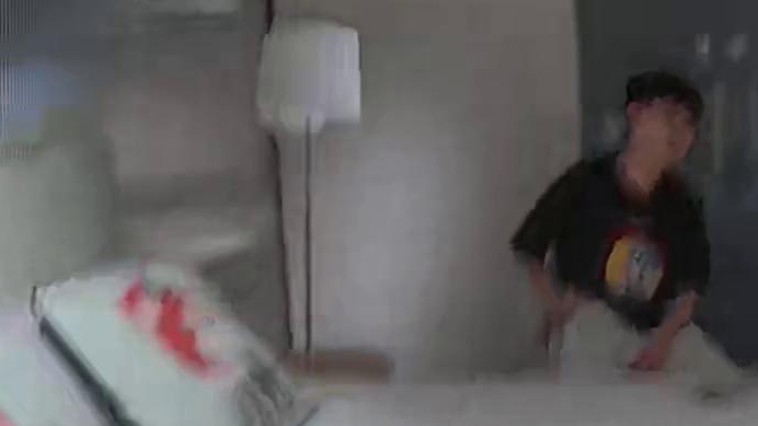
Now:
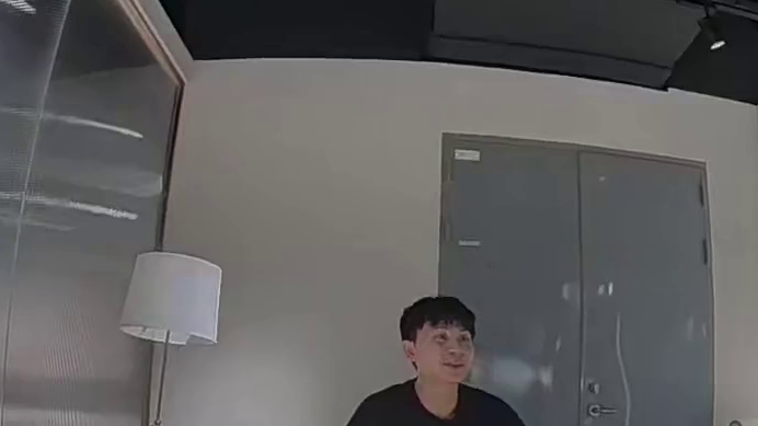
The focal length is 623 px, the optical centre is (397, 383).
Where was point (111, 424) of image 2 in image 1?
[250, 215]
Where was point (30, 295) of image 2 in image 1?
[157, 96]
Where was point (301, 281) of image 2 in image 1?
[430, 46]
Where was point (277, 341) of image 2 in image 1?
[411, 109]
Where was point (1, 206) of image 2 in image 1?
[114, 10]
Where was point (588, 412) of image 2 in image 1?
[735, 175]
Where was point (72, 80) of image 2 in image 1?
out of view
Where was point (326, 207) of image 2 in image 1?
out of view
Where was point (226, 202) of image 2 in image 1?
out of view
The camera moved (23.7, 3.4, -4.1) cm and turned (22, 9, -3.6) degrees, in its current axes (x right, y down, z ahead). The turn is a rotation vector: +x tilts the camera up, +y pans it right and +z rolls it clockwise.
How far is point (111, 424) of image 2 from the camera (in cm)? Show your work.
Match in image 1: (250, 215)
Lens distortion: too large to triangulate
Depth ≈ 244.3 cm
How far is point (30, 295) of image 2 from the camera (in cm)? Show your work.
Match in image 1: (157, 96)
Lens distortion: too large to triangulate
Depth ≈ 179.9 cm
